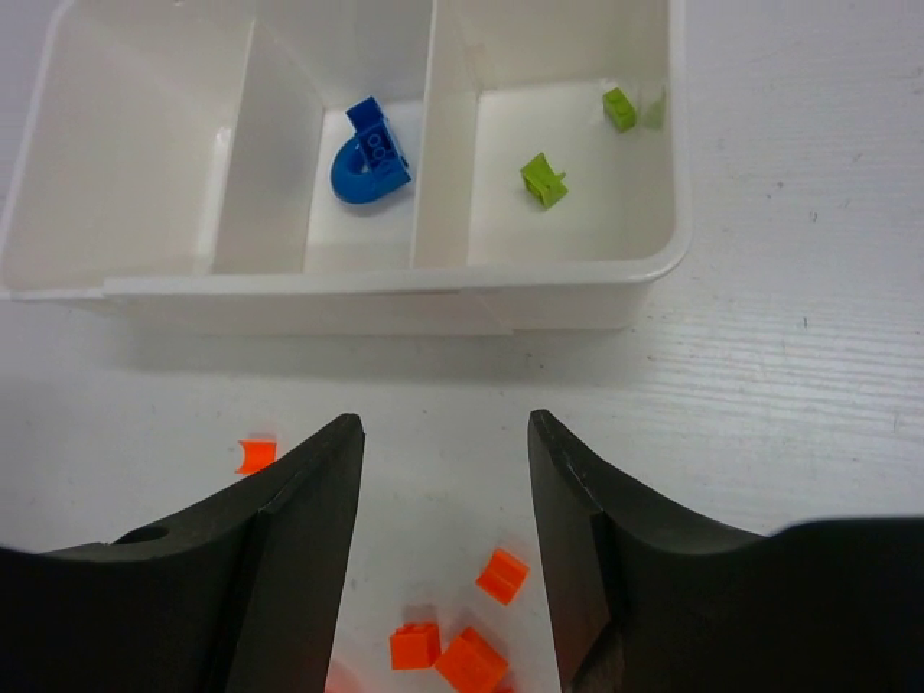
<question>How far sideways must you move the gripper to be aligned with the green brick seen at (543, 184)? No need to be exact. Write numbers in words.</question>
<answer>four centimetres right</answer>
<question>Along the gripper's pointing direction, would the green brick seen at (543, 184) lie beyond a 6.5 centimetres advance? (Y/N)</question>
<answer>Y</answer>
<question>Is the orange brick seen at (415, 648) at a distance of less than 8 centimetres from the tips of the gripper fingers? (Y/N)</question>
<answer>N</answer>
